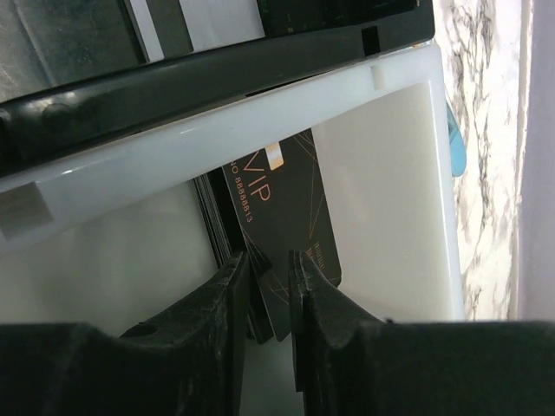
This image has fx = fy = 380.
Operator: Estimate the distance between the camera and the black credit card at pixel x=290, y=209. I need it in inches.
Robot: Approx. 6.4 inches.
Operator: Estimate the distance between the camera and the point at x=444, y=107. I need it in inches.
Robot: Approx. 5.0 inches.
Operator: Estimate the distance between the camera and the point at x=503, y=113. I need it in inches.
Robot: Approx. 13.5 inches.
